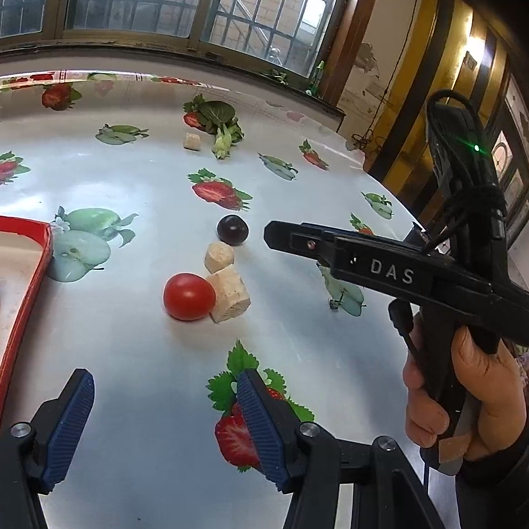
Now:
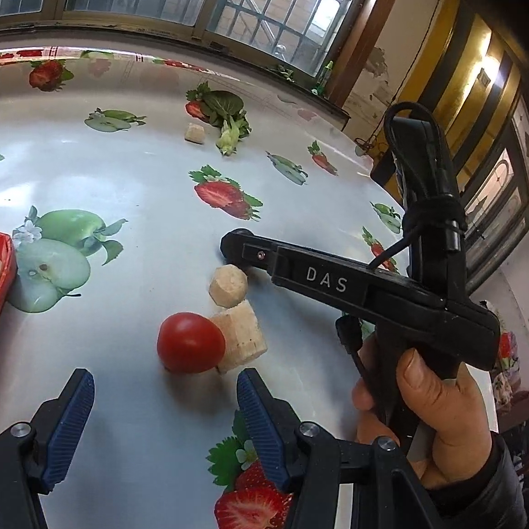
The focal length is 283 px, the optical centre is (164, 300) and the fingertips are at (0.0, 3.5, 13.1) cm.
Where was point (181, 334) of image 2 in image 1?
[181, 288]
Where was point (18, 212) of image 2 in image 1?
[49, 211]
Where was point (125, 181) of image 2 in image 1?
[134, 184]
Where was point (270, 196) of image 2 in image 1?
[261, 191]
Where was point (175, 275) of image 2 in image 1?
[178, 251]
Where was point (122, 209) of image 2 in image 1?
[133, 206]
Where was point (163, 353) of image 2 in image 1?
[167, 303]
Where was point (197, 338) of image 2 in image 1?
[193, 291]
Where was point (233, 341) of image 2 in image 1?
[222, 293]
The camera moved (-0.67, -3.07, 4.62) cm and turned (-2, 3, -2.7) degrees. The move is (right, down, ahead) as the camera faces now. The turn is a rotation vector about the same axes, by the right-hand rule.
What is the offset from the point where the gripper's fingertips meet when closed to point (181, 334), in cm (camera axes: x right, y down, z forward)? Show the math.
Match in image 1: (181, 288)
Lens distortion: small
With the camera's turn undone = (181, 288) rotated by (2, -3, 2.7) degrees = (167, 279)
Shift in y = 279 - 334 = -55 px
Pixels from centre = 279 - 300 = -21 px
Depth = (focal length · move down - pixels from centre · move ahead) / shift = (283 · (-3.07) - (-21) · 4.62) / (-55) = (-868.81 - (-97.02)) / (-55) = -771.79 / (-55) = 14.0 cm
Right of the camera = (x - centre x) · depth / focal length = (181 - 164) · 14.0 / 283 = 0.8 cm
Down from the camera = (y - centre y) · depth / focal length = (334 - 300) · 14.0 / 283 = 1.7 cm
Offset = (right, down, depth) - fingertips = (0.8, 1.7, 14.0) - (0.0, 3.5, 13.1) = (0.8, -1.8, 0.9) cm
Is that point where the fingertips would close? maybe
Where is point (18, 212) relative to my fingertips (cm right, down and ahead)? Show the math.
Match in image 1: (49, 211)
Lens distortion: large, but it has little effect on this depth
With the camera's turn undone = (49, 211) rotated by (2, -3, 2.7) degrees = (35, 192)
Shift in y = 192 - 212 = -20 px
Pixels from centre = 192 - 300 = -108 px
Depth = (focal length · move down - pixels from centre · move ahead) / shift = (283 · (-3.07) - (-108) · 4.62) / (-20) = (-868.81 - (-498.96)) / (-20) = -369.85 / (-20) = 18.5 cm
Right of the camera ≈ -11.0 cm
Down from the camera ≈ -6.6 cm
Offset = (right, down, depth) - fingertips = (-11.0, -6.6, 18.5) - (0.0, 3.5, 13.1) = (-11.0, -10.1, 5.4) cm
Is that point where the fingertips would close? no
